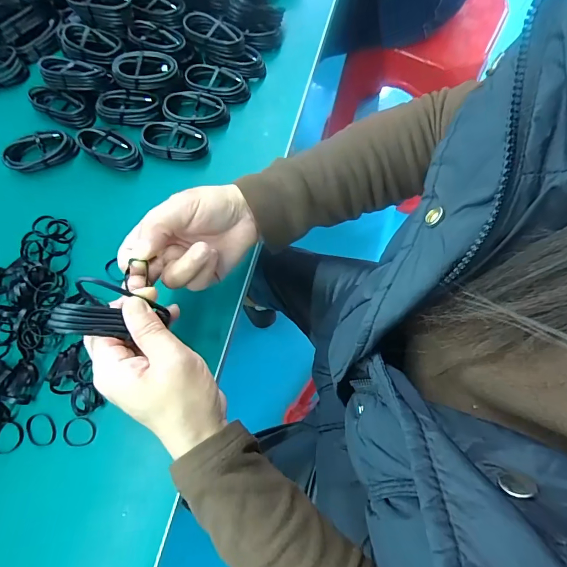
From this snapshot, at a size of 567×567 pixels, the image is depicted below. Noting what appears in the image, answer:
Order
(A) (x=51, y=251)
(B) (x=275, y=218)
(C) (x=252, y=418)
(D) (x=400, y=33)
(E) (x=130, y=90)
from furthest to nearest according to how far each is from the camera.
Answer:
(C) (x=252, y=418)
(D) (x=400, y=33)
(E) (x=130, y=90)
(A) (x=51, y=251)
(B) (x=275, y=218)

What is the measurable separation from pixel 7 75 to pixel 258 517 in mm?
545

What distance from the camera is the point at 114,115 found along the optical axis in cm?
42.2

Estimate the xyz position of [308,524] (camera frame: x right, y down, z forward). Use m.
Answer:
(0.016, 0.156, 0.246)

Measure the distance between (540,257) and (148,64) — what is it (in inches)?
17.40

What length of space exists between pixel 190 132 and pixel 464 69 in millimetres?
724

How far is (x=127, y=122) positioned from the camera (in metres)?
0.428

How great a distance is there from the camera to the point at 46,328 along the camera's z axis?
349mm

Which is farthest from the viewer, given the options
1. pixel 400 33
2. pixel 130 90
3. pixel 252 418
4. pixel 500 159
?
pixel 252 418

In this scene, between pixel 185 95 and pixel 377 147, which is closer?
pixel 377 147

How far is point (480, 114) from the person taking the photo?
181 millimetres

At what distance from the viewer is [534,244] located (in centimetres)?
16.8

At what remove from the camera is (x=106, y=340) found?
0.247 meters

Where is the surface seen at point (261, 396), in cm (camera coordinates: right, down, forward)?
(-5.5, 28.2, 94.1)

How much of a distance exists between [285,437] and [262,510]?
0.331 meters

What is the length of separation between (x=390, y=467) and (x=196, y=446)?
117mm

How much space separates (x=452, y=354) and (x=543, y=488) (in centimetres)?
7.5

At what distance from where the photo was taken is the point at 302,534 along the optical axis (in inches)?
9.39

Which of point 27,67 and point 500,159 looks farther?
point 27,67

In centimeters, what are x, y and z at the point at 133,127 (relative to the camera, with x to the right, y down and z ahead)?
(-17.2, -17.8, 43.4)

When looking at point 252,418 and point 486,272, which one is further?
point 252,418

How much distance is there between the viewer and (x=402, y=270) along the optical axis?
197 millimetres

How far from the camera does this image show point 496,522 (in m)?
0.096
